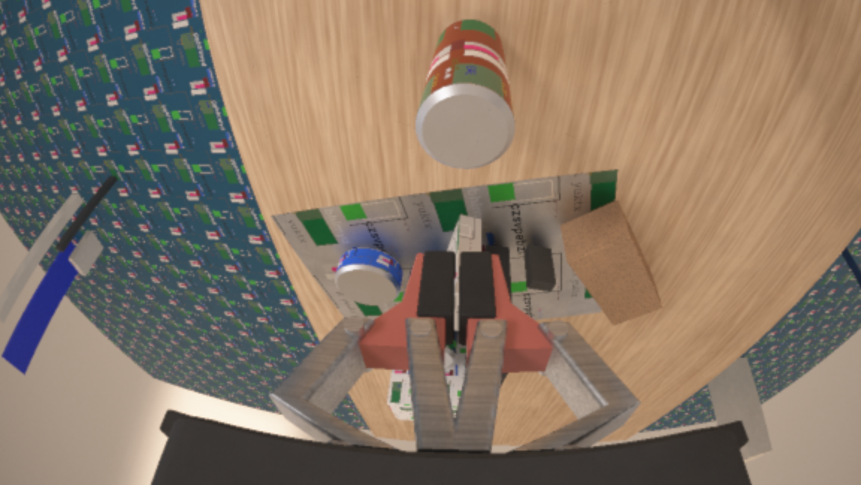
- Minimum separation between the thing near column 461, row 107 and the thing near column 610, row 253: 19.5 cm
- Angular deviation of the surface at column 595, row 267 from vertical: 90°
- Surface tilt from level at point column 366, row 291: 0°
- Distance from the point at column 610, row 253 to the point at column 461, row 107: 26.2 cm
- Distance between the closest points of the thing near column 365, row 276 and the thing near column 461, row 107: 24.2 cm
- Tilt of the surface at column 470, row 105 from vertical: 90°
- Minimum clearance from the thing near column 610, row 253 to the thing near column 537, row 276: 2.6 cm
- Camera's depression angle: 42°
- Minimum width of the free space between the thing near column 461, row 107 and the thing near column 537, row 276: 21.5 cm
